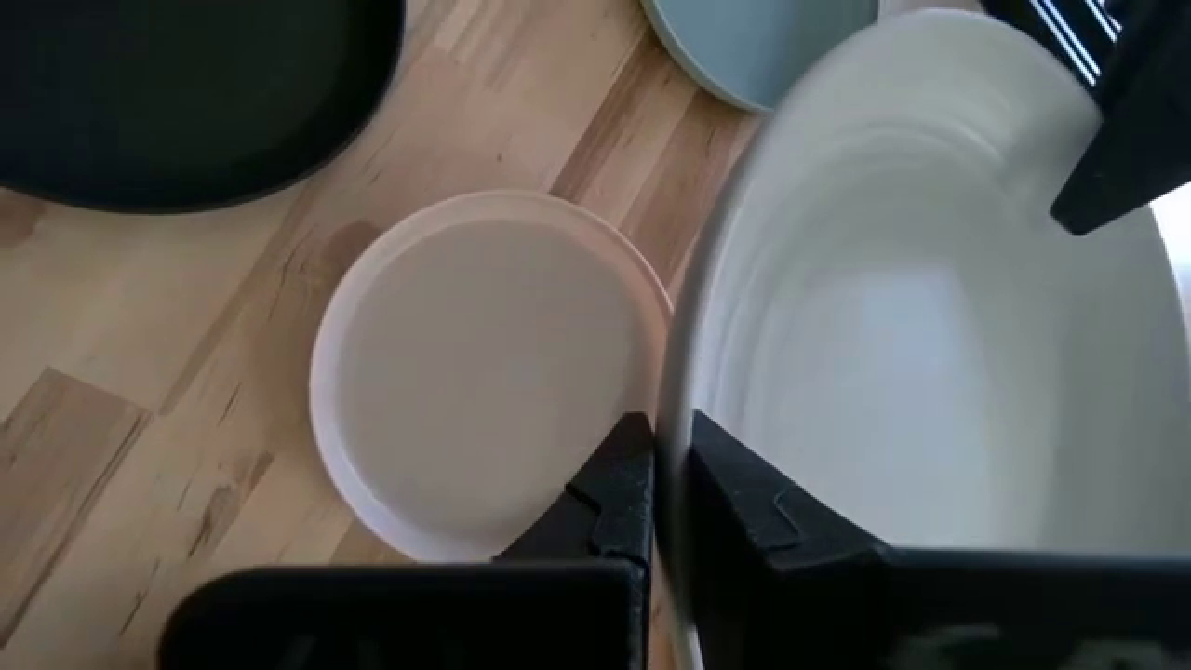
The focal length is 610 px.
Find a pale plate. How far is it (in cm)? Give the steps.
Position in the image: (490, 345)
Edges: (339, 490), (614, 231)
Size in pixels = √((614 − 339)² + (490 − 231)²) = 378 px
Real size ≈ 18.3 cm
Distance from the camera = focal length × real size ÷ size in pixels = 610 × 18.3 ÷ 378 = 29.5 cm
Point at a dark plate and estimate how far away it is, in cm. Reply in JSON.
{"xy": [183, 103], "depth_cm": 24.6}
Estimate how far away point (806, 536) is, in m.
0.06
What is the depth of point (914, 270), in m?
0.16
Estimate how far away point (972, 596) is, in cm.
3.5
